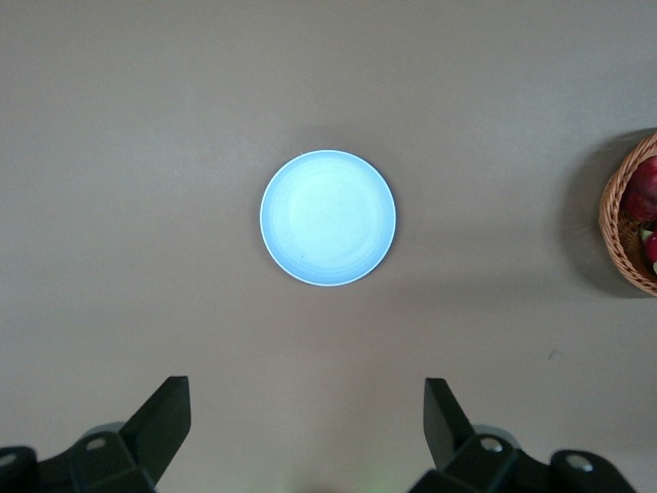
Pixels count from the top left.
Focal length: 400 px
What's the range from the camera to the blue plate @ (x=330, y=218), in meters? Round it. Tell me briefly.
Somewhere near 0.60 metres.
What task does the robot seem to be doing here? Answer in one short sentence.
It may be about to move a red item from the basket onto the plate, though nothing is being held in view yet.
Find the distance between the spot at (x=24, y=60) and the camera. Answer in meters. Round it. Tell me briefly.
Close to 0.58 metres.
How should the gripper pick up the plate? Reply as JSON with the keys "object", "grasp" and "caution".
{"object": "light blue plate", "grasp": "pinch the rim from one side", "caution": "keep it level and close the fingers gently"}
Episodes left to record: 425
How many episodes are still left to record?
425 episodes
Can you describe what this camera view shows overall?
A round, light blue plate sits on a plain grey surface near the middle of the view. At the right edge, part of a woven basket is visible with some red items inside. Two black gripper fingers reach in from the bottom corners.
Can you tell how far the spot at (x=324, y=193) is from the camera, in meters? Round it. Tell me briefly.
Approximately 0.59 metres.
